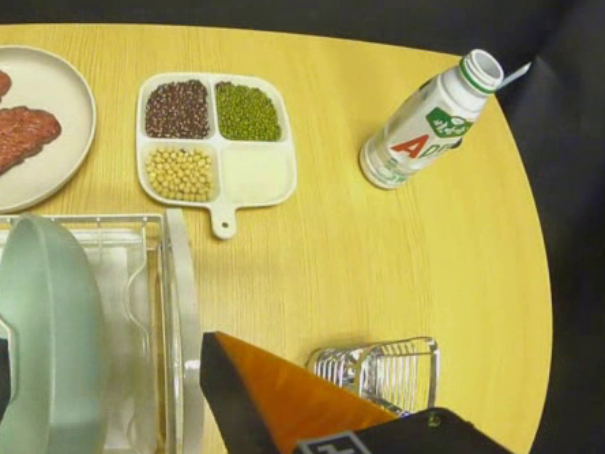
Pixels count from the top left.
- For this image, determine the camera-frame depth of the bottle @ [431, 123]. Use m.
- 0.381 m
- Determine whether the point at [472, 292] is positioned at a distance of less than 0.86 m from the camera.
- yes
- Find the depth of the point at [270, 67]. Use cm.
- 50.1 cm
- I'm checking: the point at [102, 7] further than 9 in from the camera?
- yes
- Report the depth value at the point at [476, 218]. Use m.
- 0.535 m
